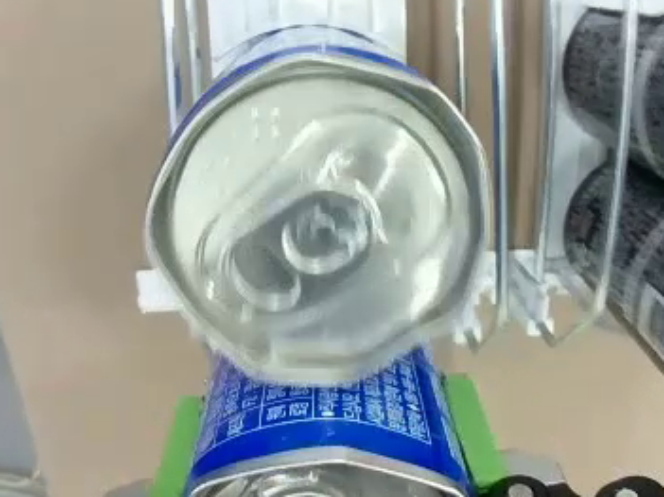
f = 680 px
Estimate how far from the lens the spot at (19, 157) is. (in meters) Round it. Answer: roughly 0.23 meters
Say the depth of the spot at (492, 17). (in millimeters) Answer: roughly 219 millimeters
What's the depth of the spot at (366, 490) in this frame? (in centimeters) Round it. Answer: roughly 10 centimeters
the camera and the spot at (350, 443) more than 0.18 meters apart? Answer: no
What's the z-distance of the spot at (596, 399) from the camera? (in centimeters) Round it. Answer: roughly 29 centimeters
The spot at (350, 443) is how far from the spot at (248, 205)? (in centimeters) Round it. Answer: roughly 4 centimeters
